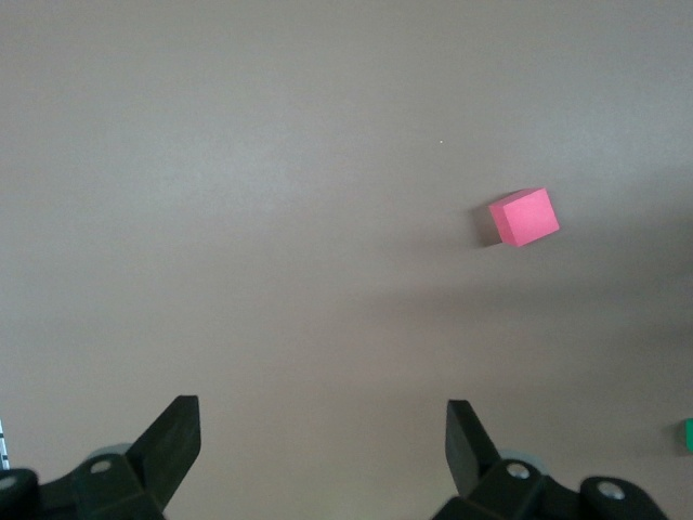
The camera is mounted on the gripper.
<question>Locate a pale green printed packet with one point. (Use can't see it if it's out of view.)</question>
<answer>can't see it</answer>
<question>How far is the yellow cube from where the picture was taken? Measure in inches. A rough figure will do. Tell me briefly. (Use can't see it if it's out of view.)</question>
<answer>can't see it</answer>
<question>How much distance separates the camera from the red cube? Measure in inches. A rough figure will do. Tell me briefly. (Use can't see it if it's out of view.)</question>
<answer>Estimated at 22 in.</answer>
